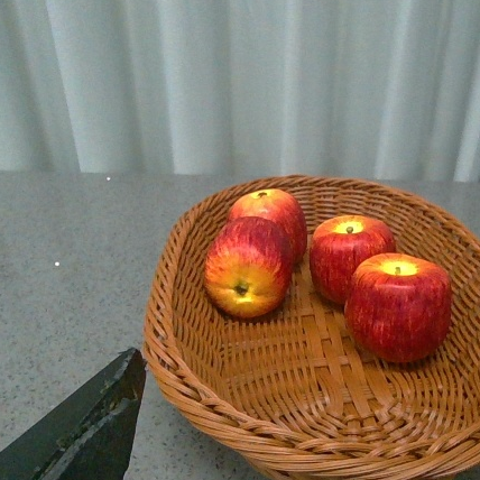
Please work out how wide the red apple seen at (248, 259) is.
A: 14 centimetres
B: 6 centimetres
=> B
